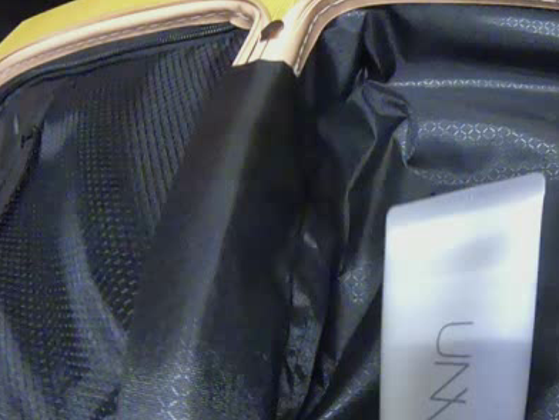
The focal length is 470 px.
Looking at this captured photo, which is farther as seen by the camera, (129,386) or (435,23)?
(435,23)

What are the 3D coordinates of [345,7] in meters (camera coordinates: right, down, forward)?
(0.020, -0.101, 0.181)

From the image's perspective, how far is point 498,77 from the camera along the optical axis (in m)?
0.198

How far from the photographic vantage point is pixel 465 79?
201 millimetres

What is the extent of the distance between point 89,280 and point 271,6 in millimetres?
258

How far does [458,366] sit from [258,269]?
6.6 centimetres

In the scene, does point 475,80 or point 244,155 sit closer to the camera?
point 244,155

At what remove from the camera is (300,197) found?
16.6 cm

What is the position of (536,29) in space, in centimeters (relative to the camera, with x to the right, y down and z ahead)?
(10.8, -10.1, 17.1)

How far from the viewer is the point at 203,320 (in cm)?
11.1

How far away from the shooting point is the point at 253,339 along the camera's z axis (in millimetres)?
125

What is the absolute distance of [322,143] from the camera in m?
0.185

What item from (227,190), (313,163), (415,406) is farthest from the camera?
(313,163)

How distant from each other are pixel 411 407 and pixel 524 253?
1.98 inches

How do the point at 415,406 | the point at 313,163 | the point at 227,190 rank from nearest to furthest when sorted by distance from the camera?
the point at 415,406 → the point at 227,190 → the point at 313,163

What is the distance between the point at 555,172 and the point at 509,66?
2.65 inches

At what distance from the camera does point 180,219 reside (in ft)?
0.418

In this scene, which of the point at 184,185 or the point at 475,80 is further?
the point at 475,80

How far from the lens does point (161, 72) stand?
210 millimetres

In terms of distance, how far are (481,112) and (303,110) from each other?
0.086 metres

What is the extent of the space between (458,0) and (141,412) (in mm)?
208

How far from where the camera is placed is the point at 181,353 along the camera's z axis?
0.106m

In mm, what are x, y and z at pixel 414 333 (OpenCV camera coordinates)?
(31, 33, 100)
